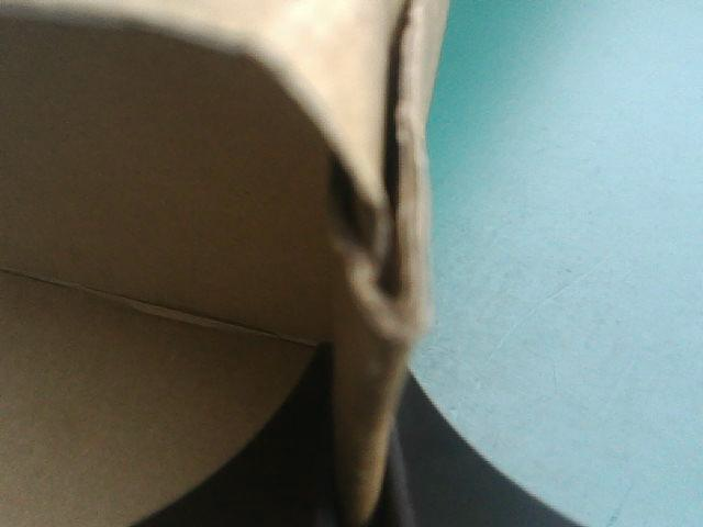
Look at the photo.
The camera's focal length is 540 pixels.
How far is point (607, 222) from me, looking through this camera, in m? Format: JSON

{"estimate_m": 0.283}

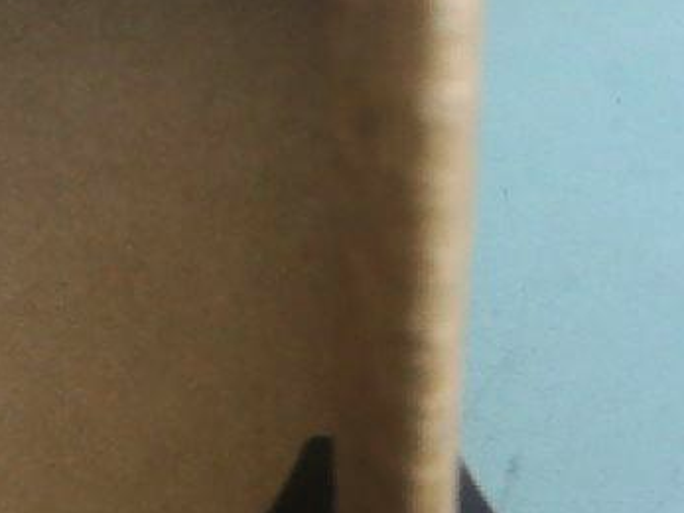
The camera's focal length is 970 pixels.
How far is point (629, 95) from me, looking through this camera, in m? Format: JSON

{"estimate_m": 0.547}

